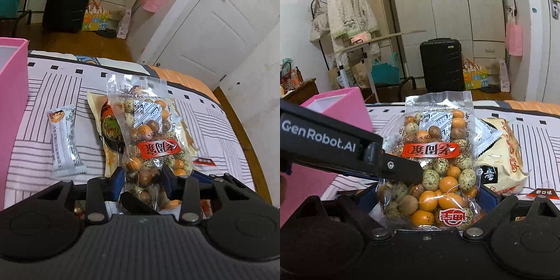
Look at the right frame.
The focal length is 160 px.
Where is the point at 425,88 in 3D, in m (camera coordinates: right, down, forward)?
(0.061, -0.556, 1.693)

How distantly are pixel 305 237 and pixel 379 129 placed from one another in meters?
0.322

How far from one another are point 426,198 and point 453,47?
1.418 meters

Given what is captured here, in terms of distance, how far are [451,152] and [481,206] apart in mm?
54

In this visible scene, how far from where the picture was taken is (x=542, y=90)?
88.1 cm

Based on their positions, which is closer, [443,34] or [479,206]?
[479,206]

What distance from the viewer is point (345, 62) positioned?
1.245 meters

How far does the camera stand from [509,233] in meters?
0.049

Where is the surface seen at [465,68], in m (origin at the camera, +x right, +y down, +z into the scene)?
(0.440, -0.717, 1.453)

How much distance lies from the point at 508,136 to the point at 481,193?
128 mm

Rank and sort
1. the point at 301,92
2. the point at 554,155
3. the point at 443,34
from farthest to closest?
the point at 443,34
the point at 301,92
the point at 554,155

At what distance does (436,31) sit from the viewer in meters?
1.320

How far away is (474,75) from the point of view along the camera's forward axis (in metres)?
1.456

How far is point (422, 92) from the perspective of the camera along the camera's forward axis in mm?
1609

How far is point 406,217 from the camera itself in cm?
11.5

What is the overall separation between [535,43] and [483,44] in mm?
705

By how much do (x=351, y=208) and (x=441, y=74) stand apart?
150.3 cm

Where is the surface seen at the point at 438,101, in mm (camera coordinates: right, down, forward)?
(24, -49, 200)

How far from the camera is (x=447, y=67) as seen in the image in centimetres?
135.6

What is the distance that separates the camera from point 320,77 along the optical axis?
1565 mm

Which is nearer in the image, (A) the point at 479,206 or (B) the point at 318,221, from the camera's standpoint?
(B) the point at 318,221

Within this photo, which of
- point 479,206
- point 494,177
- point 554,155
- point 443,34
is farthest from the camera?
point 443,34

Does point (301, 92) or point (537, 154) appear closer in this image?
point (537, 154)
